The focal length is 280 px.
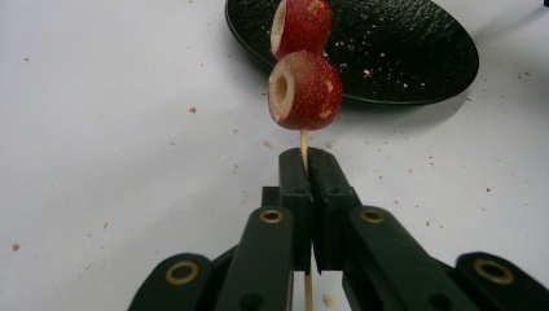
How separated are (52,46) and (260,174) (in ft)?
0.602

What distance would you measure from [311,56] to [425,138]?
141 mm

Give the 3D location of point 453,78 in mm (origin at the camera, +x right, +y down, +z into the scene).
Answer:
(132, -56, 204)

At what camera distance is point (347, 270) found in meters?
0.074

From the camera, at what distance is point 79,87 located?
0.180 m

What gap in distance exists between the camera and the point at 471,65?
214mm

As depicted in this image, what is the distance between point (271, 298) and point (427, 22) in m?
0.297

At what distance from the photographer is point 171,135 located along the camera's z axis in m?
0.166

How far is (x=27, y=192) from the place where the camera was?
0.135 m

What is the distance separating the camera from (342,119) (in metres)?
0.191

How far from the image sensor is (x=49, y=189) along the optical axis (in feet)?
0.449

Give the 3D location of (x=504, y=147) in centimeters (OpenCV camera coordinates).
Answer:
(16.2, -0.6, 19.4)

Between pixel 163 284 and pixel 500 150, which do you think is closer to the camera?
pixel 163 284

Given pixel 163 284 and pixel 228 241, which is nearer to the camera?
pixel 163 284

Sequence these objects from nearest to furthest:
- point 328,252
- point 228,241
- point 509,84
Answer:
point 328,252, point 228,241, point 509,84

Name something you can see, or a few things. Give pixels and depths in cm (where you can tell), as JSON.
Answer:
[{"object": "wooden skewer", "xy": [303, 144]}, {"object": "fruit slices", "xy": [304, 91], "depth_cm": 8.2}]

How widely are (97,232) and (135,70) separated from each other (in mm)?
118

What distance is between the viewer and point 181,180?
0.488 ft
